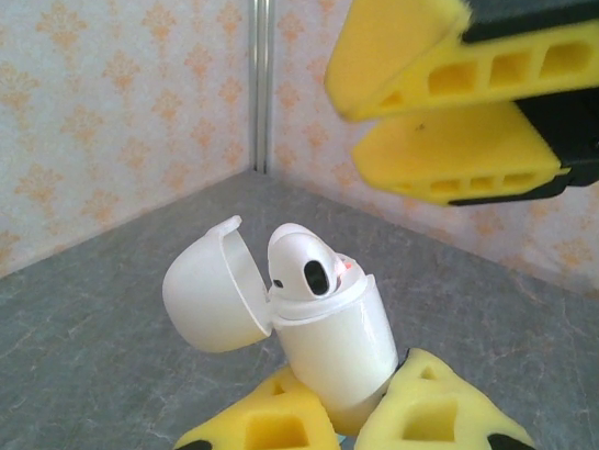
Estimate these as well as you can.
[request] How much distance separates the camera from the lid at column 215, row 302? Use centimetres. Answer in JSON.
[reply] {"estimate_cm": 6.8}
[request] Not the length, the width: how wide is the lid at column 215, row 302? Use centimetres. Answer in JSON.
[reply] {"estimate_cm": 1.6}
